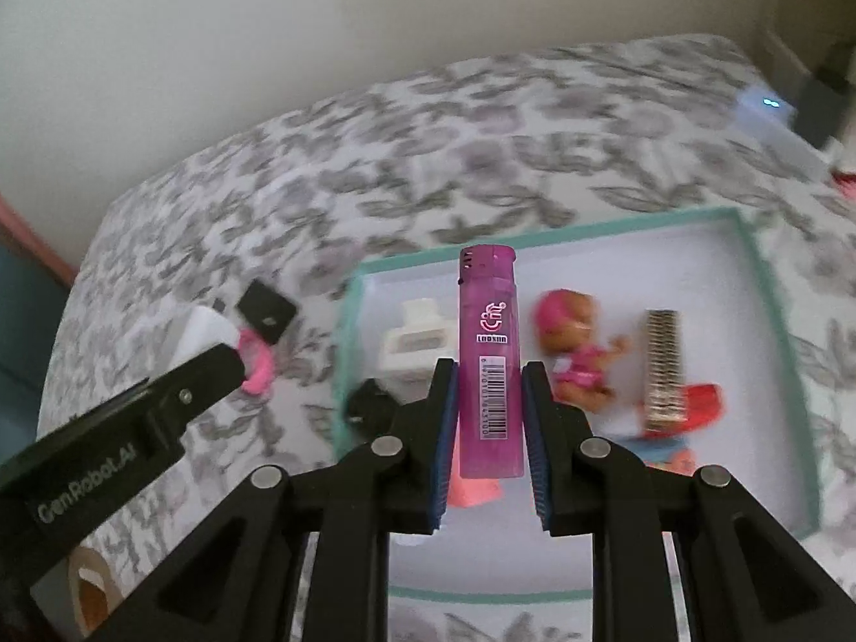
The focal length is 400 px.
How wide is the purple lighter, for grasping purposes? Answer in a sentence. From the image, the width of the purple lighter is estimated at 1.9 cm.
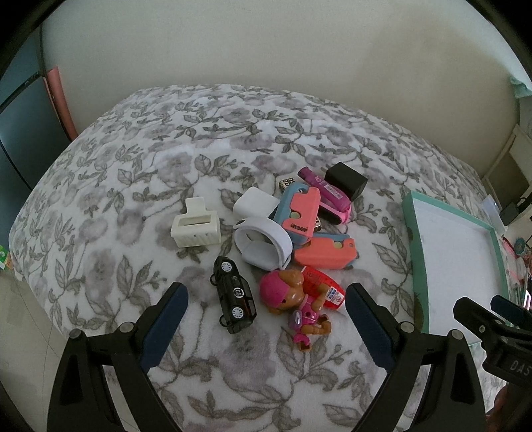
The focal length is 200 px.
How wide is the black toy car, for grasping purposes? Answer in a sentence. From the image, the width of the black toy car is estimated at 3.0 cm.
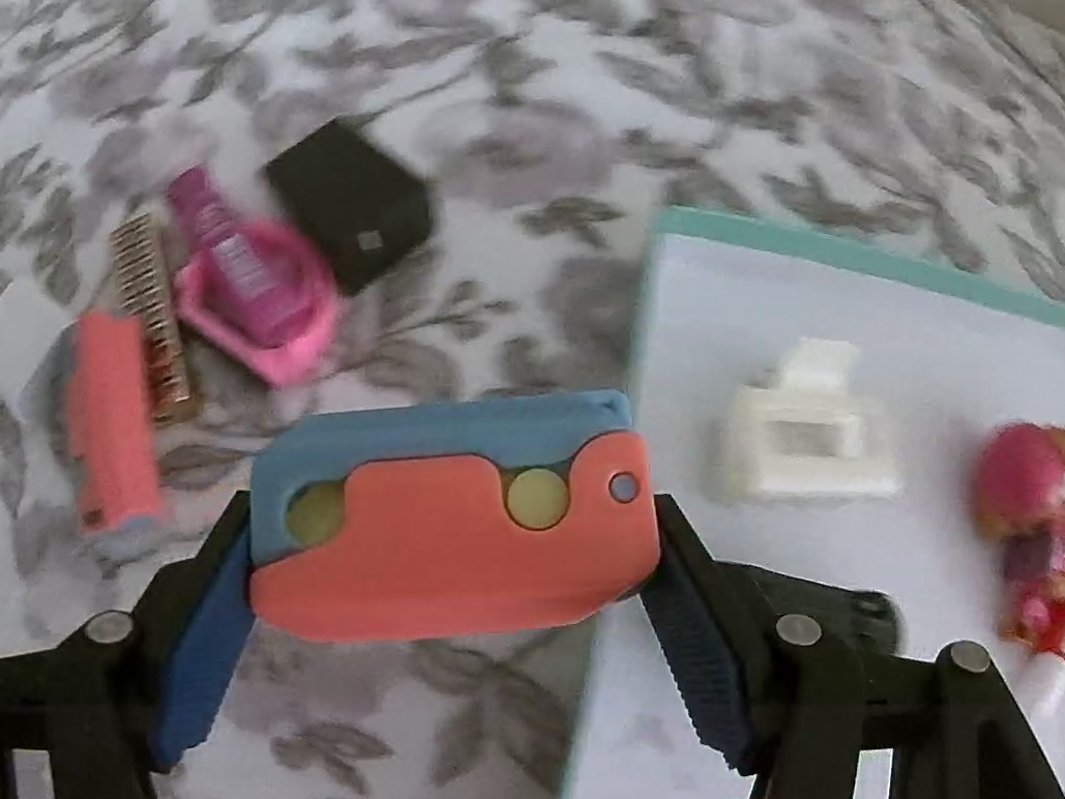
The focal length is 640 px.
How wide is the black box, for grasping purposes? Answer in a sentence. From the image, the width of the black box is estimated at 3.9 cm.
